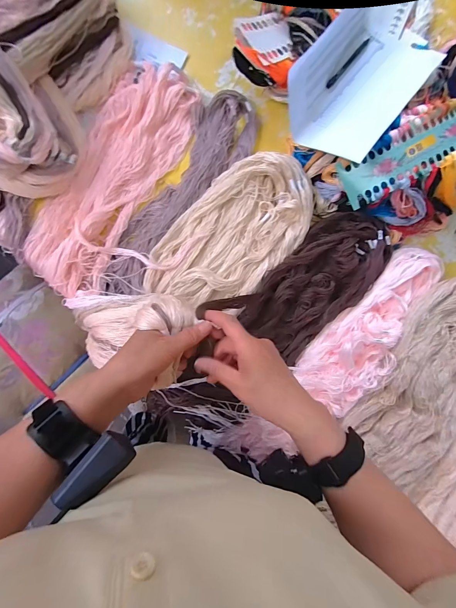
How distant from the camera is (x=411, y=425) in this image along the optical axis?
0.52 m

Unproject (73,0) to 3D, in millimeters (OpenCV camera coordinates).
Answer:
(-221, -433, 428)

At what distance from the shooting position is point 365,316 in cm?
52.5

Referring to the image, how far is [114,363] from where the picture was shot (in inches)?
12.07

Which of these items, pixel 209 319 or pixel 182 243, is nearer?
pixel 209 319

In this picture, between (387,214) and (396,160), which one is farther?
(387,214)

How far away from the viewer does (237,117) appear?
0.53 m

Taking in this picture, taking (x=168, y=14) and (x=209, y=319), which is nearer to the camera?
(x=209, y=319)

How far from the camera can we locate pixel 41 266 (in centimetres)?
48.8

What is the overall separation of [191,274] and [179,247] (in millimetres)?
51

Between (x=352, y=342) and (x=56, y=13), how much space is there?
2.174ft

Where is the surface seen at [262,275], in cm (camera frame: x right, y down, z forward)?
(5.7, -4.8, 50.4)

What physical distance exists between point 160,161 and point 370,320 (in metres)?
0.46

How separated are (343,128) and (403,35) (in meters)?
0.26

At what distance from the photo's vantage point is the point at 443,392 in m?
0.53

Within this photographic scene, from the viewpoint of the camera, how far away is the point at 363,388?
20.65 inches

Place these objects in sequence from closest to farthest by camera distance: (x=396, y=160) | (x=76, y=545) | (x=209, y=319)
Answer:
(x=76, y=545), (x=209, y=319), (x=396, y=160)

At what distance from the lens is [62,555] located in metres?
0.16

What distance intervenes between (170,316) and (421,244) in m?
0.54

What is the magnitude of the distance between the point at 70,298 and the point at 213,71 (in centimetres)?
46.9

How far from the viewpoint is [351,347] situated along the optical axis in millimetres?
507

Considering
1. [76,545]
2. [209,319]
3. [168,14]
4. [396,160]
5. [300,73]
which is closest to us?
[76,545]

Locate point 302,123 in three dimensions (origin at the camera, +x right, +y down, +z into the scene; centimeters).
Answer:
(11.8, -28.7, 47.7)
